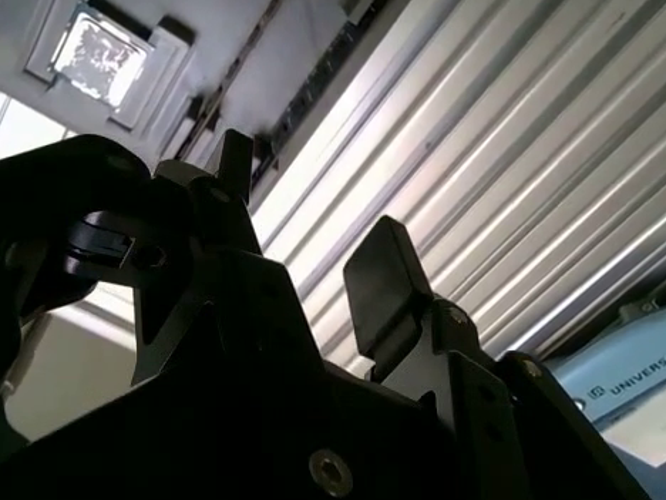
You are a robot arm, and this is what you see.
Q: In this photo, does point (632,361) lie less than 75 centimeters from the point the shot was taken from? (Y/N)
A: Y
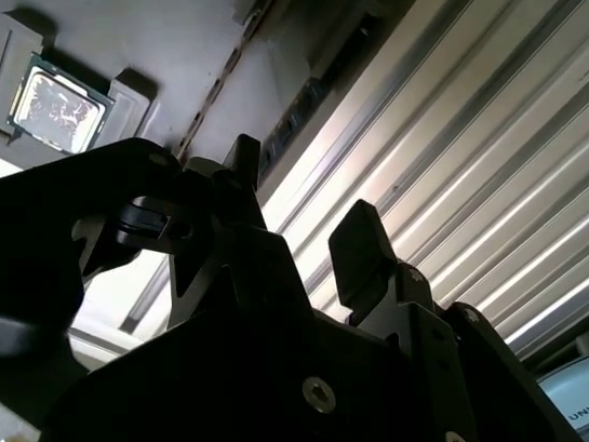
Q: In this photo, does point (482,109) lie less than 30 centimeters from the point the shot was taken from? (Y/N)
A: Y
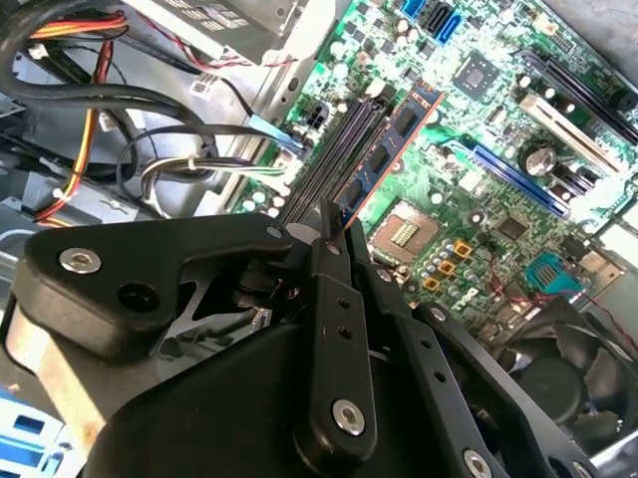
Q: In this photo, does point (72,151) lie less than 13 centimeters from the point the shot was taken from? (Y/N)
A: N
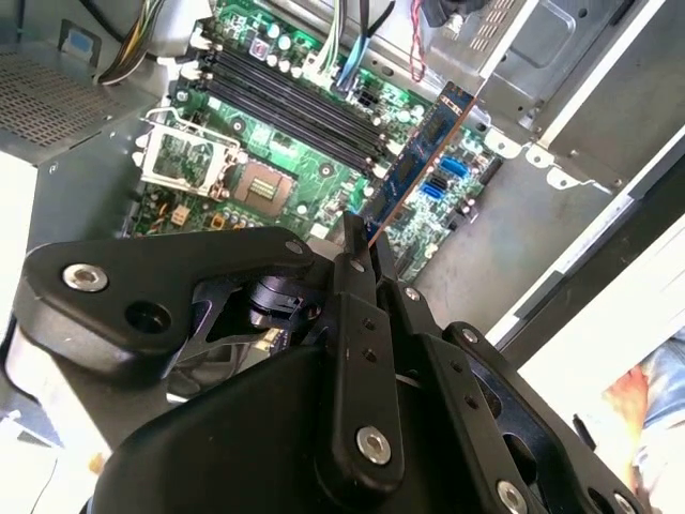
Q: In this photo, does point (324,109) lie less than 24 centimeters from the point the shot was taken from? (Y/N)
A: N
